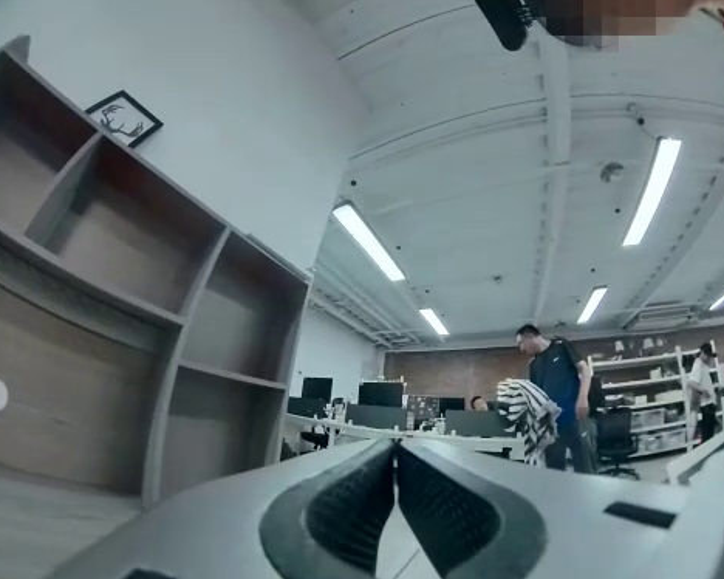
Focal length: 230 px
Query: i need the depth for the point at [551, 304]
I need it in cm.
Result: Depth: 320 cm.
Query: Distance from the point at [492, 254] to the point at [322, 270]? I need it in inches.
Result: It comes to 88 in.
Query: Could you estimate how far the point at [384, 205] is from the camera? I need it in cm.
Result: Approximately 231 cm.
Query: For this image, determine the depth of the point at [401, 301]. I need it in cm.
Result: 379 cm, roughly.
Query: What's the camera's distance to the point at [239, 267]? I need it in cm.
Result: Looks like 57 cm.
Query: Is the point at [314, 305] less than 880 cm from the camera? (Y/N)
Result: Y
